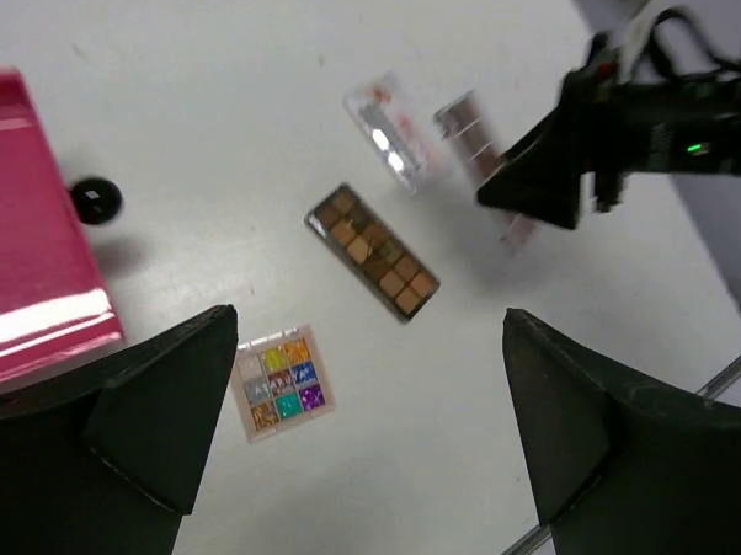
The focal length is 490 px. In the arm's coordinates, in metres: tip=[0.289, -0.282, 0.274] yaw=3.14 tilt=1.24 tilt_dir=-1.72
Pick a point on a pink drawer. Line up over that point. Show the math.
Pink drawer: pixel (43, 249)
Where the gripper would land: (250, 383)
Gap right in the image ≈ -0.136 m
Gap up in the image ≈ 0.068 m
Image right, in the arm's axes = (cos(yaw), sin(yaw)) = (cos(3.14), sin(3.14)) = (-1.000, 0.002)
Image up, in the arm's axes = (-sin(yaw), cos(yaw)) = (-0.002, -1.000)
Move = gap right * image right + gap up * image up = -0.136 * (-1.000, 0.002) + 0.068 * (-0.002, -1.000) = (0.136, -0.068) m
New position = tip + move = (0.289, -0.282) + (0.136, -0.068) = (0.425, -0.350) m
Length of the move = sqrt(0.136^2 + (-0.068)^2) = 0.152 m
Lined up to begin with (within 0.02 m)? 0.152 >= 0.02, so no
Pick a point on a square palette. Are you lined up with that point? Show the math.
Square palette: pixel (281, 383)
Where the gripper would land: (250, 383)
Gap right in the image ≈ 0.023 m
Gap up in the image ≈ 0.001 m
Image right, in the arm's axes = (cos(yaw), sin(yaw)) = (cos(3.14), sin(3.14)) = (-1.000, 0.002)
Image up, in the arm's axes = (-sin(yaw), cos(yaw)) = (-0.002, -1.000)
Move = gap right * image right + gap up * image up = 0.023 * (-1.000, 0.002) + 0.001 * (-0.002, -1.000) = (-0.023, -0.001) m
New position = tip + move = (0.289, -0.282) + (-0.023, -0.001) = (0.266, -0.283) m
Length of the move = sqrt((-0.023)^2 + (-0.001)^2) = 0.023 m
Lined up (within 0.02 m)? 0.023 >= 0.02, so no
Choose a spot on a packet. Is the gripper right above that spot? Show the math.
Packet: pixel (394, 132)
Where the gripper would land: (250, 383)
Gap right in the image ≈ 0.117 m
Gap up in the image ≈ 0.247 m
Image right, in the arm's axes = (cos(yaw), sin(yaw)) = (cos(3.14), sin(3.14)) = (-1.000, 0.002)
Image up, in the arm's axes = (-sin(yaw), cos(yaw)) = (-0.002, -1.000)
Move = gap right * image right + gap up * image up = 0.117 * (-1.000, 0.002) + 0.247 * (-0.002, -1.000) = (-0.117, -0.247) m
New position = tip + move = (0.289, -0.282) + (-0.117, -0.247) = (0.172, -0.529) m
Length of the move = sqrt((-0.117)^2 + (-0.247)^2) = 0.273 m
Lined up (within 0.02 m)? 0.273 >= 0.02, so no
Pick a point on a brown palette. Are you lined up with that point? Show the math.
Brown palette: pixel (372, 252)
Where the gripper would land: (250, 383)
Gap right in the image ≈ 0.095 m
Gap up in the image ≈ 0.117 m
Image right, in the arm's axes = (cos(yaw), sin(yaw)) = (cos(3.14), sin(3.14)) = (-1.000, 0.002)
Image up, in the arm's axes = (-sin(yaw), cos(yaw)) = (-0.002, -1.000)
Move = gap right * image right + gap up * image up = 0.095 * (-1.000, 0.002) + 0.117 * (-0.002, -1.000) = (-0.095, -0.117) m
New position = tip + move = (0.289, -0.282) + (-0.095, -0.117) = (0.194, -0.399) m
Length of the move = sqrt((-0.095)^2 + (-0.117)^2) = 0.151 m
Lined up (within 0.02 m)? 0.151 >= 0.02, so no
